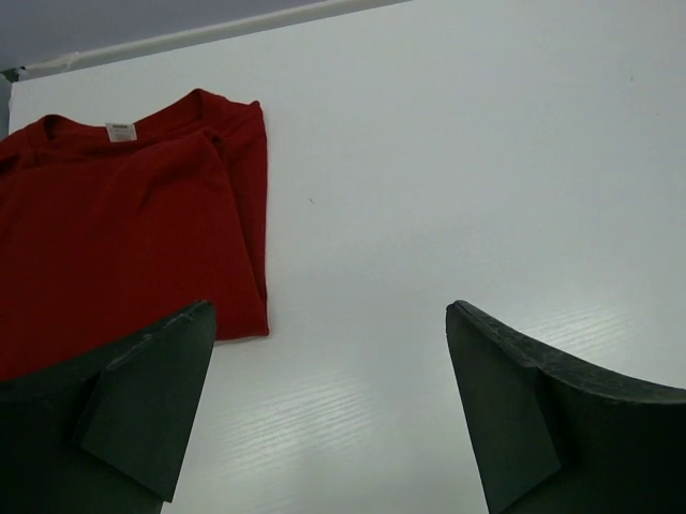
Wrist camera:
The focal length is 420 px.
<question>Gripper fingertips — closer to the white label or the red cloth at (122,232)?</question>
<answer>The red cloth.</answer>
